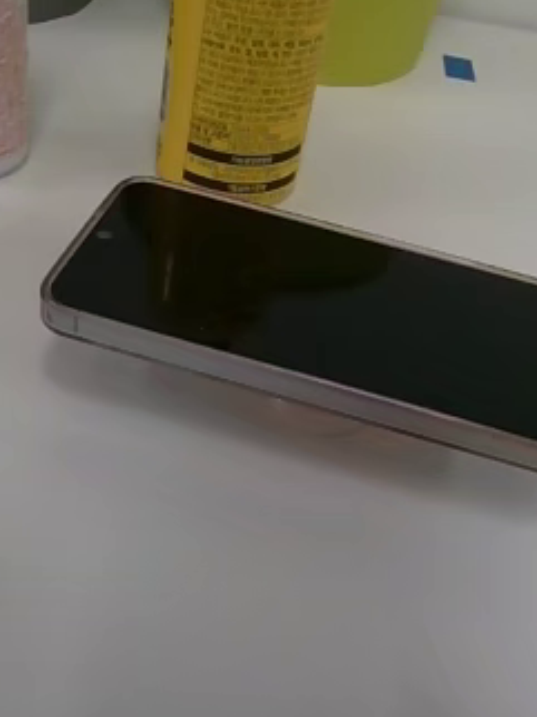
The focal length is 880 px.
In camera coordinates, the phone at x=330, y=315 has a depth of 10.3 in.
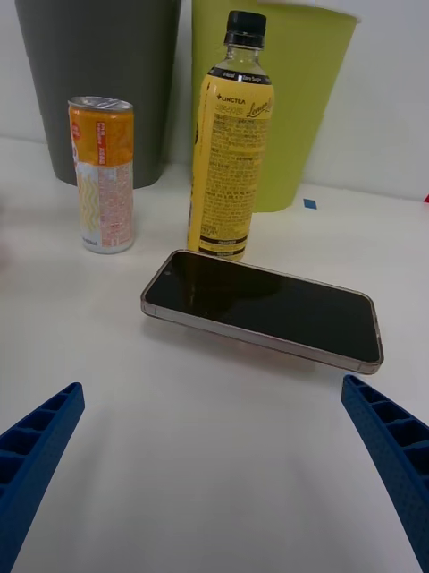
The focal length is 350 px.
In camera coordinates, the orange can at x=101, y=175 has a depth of 11.8 in.
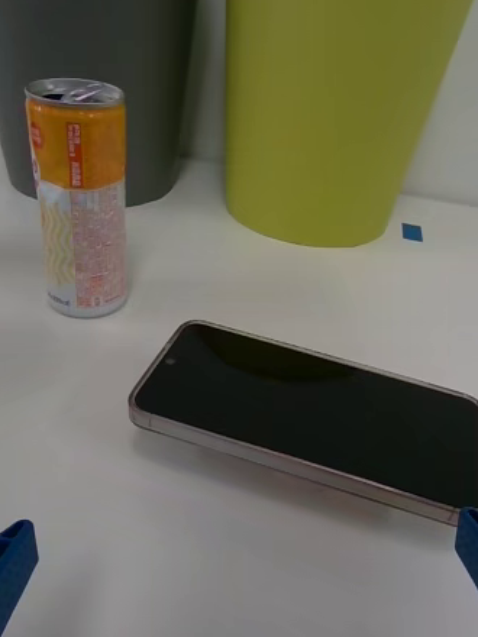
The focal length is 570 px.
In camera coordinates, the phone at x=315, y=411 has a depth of 10.4 in.
